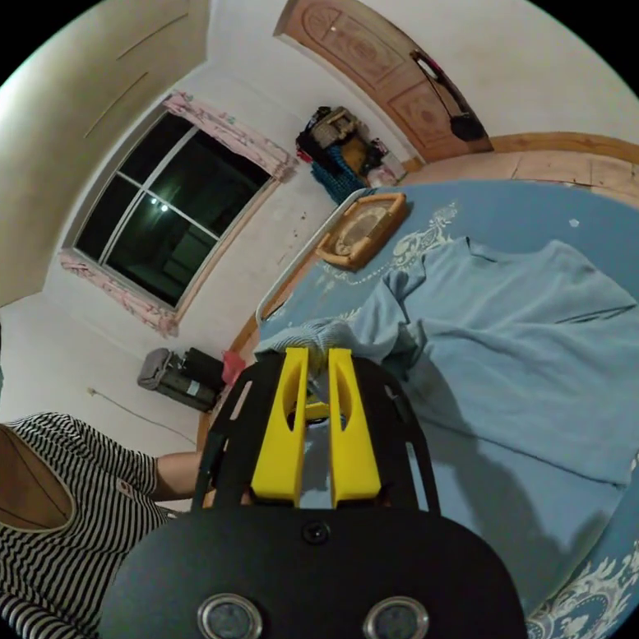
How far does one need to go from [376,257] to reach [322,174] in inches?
92.46

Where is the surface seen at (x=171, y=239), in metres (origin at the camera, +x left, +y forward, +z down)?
(1.912, 2.600, -1.110)

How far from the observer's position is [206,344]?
294.3 cm

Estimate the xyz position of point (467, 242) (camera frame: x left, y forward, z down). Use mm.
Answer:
(-326, 444, -182)

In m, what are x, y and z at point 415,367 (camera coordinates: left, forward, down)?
(-0.167, 0.372, 0.078)

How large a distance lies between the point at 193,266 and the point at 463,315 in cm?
321.4

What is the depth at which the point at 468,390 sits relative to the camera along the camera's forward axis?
29.2 cm

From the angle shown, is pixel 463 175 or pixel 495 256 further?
pixel 463 175

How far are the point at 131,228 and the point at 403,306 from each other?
11.326 feet

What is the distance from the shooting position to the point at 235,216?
9.115 feet

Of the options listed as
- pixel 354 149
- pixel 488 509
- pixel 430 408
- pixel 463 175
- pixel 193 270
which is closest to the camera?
pixel 488 509

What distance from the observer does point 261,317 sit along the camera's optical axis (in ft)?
3.692

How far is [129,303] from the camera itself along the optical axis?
2336 mm

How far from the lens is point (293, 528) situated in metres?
0.038

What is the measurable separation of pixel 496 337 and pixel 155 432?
3013mm

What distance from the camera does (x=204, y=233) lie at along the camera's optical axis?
2721mm

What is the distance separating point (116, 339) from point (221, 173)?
2.622m

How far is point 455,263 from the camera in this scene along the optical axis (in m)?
0.445

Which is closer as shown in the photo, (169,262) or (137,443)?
(137,443)

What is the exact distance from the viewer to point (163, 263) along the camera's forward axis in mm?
2659

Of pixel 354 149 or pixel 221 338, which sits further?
pixel 221 338

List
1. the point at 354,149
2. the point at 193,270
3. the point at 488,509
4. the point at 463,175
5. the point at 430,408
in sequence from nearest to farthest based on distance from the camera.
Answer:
the point at 488,509
the point at 430,408
the point at 463,175
the point at 354,149
the point at 193,270

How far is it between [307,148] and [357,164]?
0.575m
